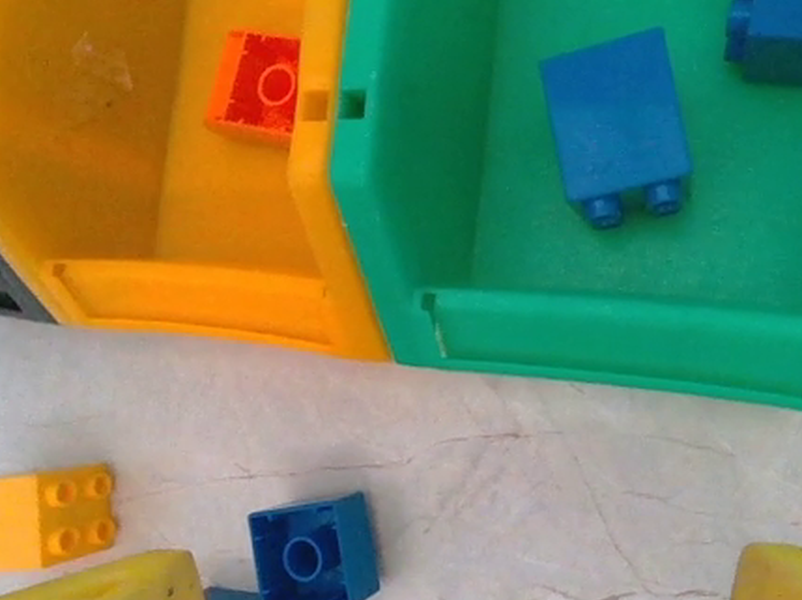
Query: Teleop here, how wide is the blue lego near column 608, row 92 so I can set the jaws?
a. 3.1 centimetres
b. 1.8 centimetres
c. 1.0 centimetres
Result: a. 3.1 centimetres
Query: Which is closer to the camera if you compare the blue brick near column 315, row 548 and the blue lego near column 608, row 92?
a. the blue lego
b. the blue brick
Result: a. the blue lego
